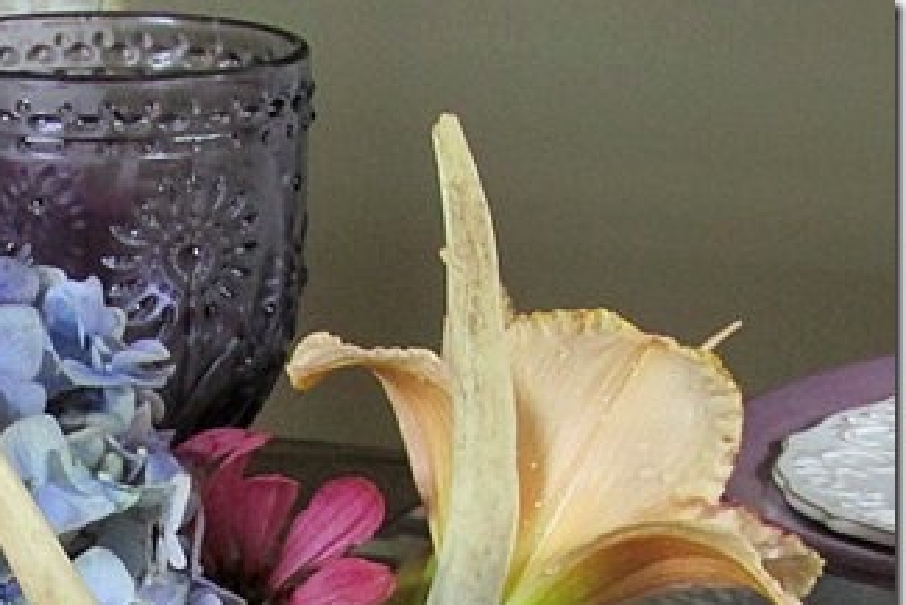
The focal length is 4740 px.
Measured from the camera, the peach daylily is 97.0 centimetres away.
